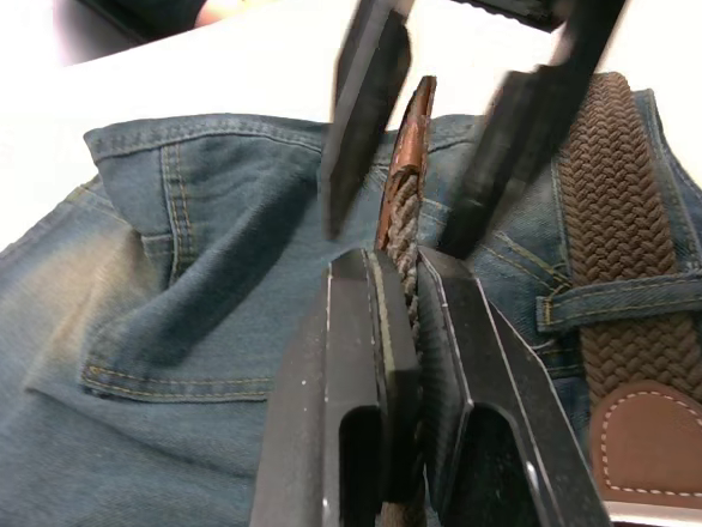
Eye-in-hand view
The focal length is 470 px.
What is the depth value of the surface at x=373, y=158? 4.6 in.
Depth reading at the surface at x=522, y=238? It's 7.6 in away.
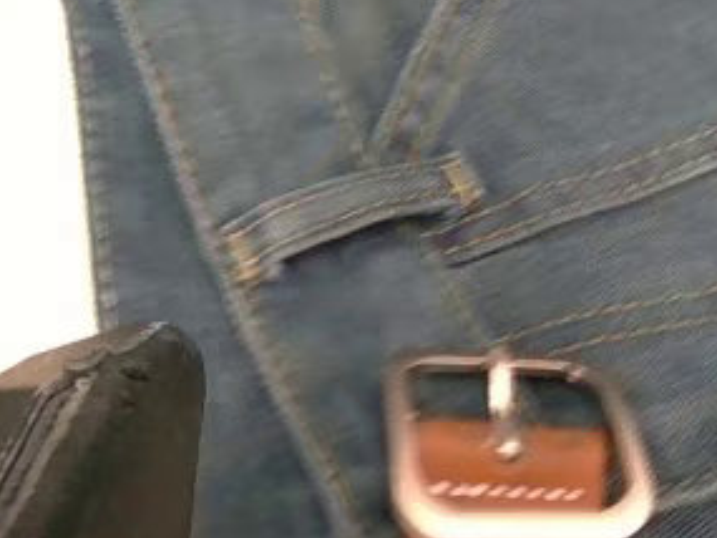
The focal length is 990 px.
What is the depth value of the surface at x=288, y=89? 8.6 in.
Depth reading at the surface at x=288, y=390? It's 7.1 in away.
